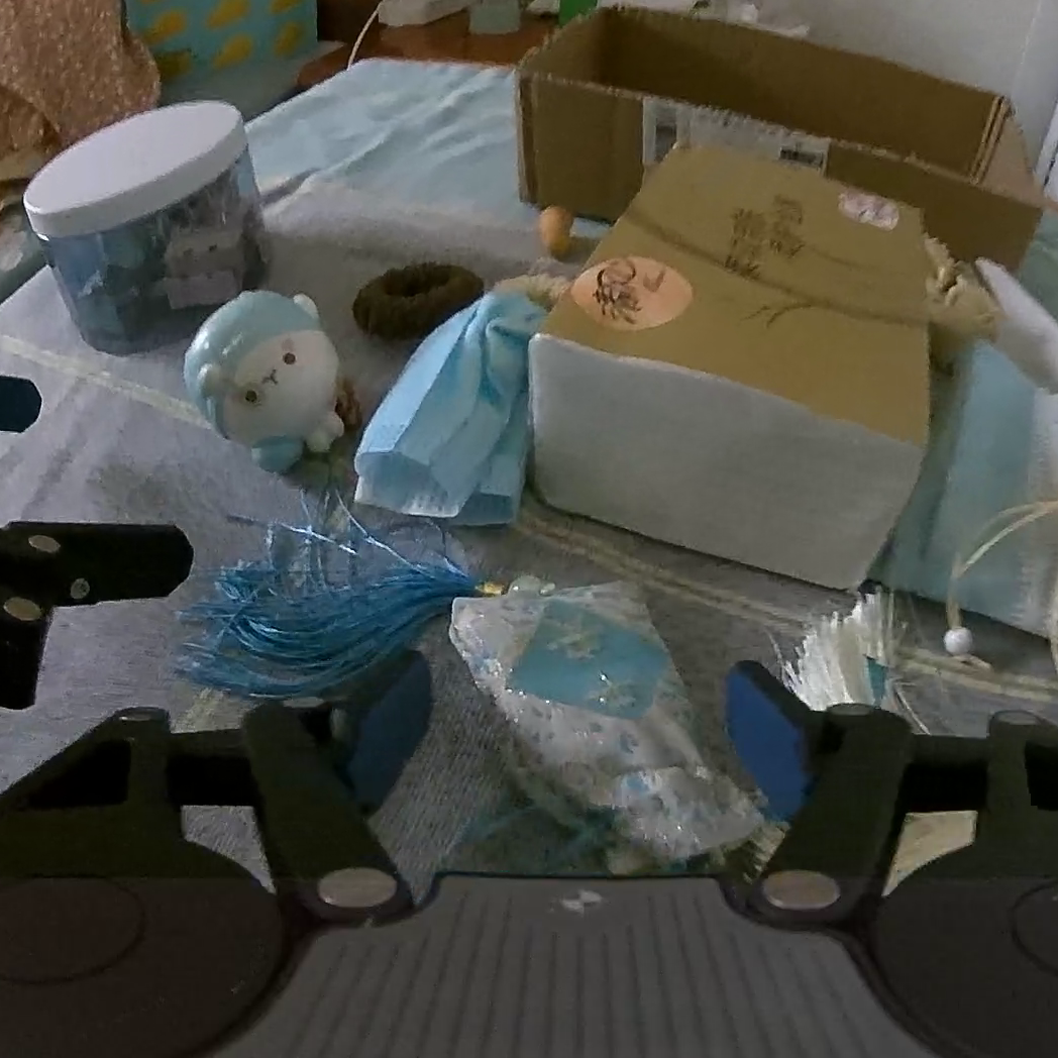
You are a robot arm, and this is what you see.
What is the direct line distance between the cardboard box at (727, 385) and the blue tassel at (334, 604), in millimeters? Leave out the unit. -> 113
Now determine: the blue tassel at (334, 604) or the cardboard box at (727, 385), which is farther from the camera? -> blue tassel
Can I get the width of the cardboard box at (727, 385), in millimeters? Leave out the unit. -> 92
